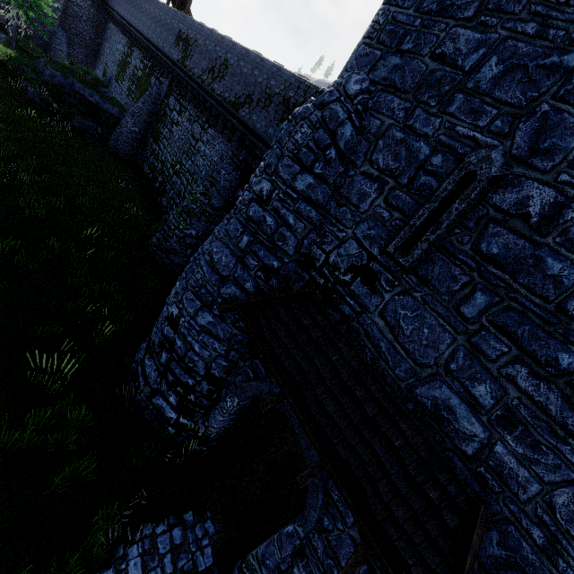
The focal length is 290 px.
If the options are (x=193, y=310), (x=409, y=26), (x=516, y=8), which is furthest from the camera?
(x=193, y=310)

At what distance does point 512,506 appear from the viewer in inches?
148

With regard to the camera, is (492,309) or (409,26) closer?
(492,309)

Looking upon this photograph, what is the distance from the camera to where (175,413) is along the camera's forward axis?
8195mm

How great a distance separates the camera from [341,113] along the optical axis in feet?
19.2

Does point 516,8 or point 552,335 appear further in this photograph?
point 516,8

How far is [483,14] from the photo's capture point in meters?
4.51

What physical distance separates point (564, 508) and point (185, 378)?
24.9ft

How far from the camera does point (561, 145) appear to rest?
12.3 ft

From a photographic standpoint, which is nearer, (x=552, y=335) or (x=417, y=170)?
(x=552, y=335)

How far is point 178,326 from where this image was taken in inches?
307

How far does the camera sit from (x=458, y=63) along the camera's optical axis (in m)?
4.70

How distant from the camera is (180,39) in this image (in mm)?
18250

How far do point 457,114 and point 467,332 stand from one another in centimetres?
348

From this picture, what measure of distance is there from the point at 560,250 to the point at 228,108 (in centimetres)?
1445

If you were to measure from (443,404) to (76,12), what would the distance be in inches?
1981

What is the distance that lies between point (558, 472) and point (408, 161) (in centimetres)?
491

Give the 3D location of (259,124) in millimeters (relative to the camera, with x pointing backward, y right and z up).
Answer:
(-12164, -1159, 6899)

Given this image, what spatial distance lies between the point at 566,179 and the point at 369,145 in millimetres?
3121

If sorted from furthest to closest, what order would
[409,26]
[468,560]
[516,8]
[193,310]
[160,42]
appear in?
[160,42] > [193,310] > [409,26] > [516,8] > [468,560]

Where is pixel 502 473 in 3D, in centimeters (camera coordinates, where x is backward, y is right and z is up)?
(-387, 291, -252)

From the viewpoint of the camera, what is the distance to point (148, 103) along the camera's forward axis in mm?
20891

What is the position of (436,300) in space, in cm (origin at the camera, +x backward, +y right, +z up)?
(-460, 239, -21)
